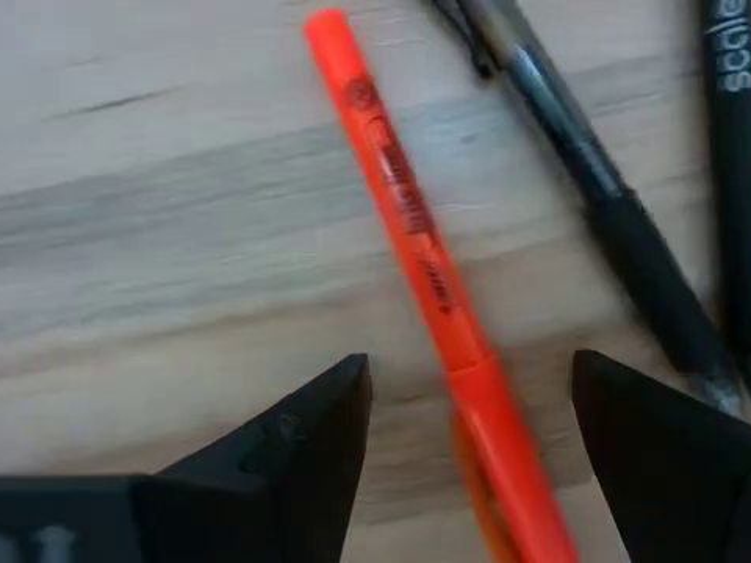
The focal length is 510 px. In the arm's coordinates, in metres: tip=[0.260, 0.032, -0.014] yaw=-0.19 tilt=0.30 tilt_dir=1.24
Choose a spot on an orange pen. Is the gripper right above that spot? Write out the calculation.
Orange pen: pixel (416, 266)
Spot straight below the gripper: (467, 374)
Error right in the picture ~ -0.012 m
Error up in the picture ~ 0.023 m
Picture right, in the arm's axes = (cos(yaw), sin(yaw)) = (cos(-0.19), sin(-0.19)) = (0.982, -0.189)
Picture up, in the arm's axes = (-sin(yaw), cos(yaw)) = (0.189, 0.982)
Move = error right * picture right + error up * picture up = -0.012 * (0.982, -0.189) + 0.023 * (0.189, 0.982) = (-0.007, 0.025) m
New position = tip + move = (0.260, 0.032) + (-0.007, 0.025) = (0.253, 0.057) m
Length of the move = sqrt((-0.007)**2 + 0.025**2) = 0.026 m
Lined up (within 0.02 m)? 0.026 >= 0.02, so no
